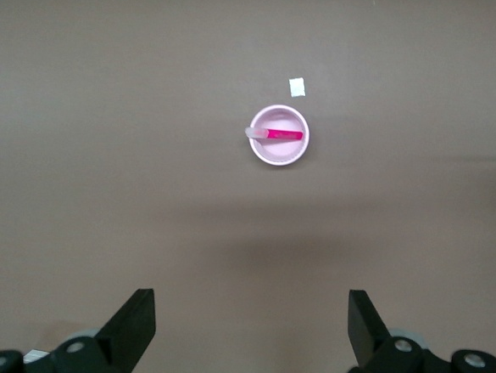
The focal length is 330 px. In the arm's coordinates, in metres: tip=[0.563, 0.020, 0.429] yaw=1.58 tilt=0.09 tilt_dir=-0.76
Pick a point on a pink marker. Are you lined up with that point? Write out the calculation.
Pink marker: pixel (282, 135)
Going straight down, the gripper lands at: (282, 171)
Error right in the image ≈ 0.003 m
Error up in the image ≈ 0.065 m
Image right, in the arm's axes = (cos(yaw), sin(yaw)) = (cos(1.58), sin(1.58)) = (-0.009, 1.000)
Image up, in the arm's axes = (-sin(yaw), cos(yaw)) = (-1.000, -0.009)
Move = error right * image right + error up * image up = 0.003 * (-0.009, 1.000) + 0.065 * (-1.000, -0.009) = (-0.065, 0.002) m
New position = tip + move = (0.563, 0.020) + (-0.065, 0.002) = (0.498, 0.022) m
Distance to move = sqrt((-0.065)^2 + 0.002^2) = 0.065 m
Lined up (within 0.02 m)? 0.065 >= 0.02, so no
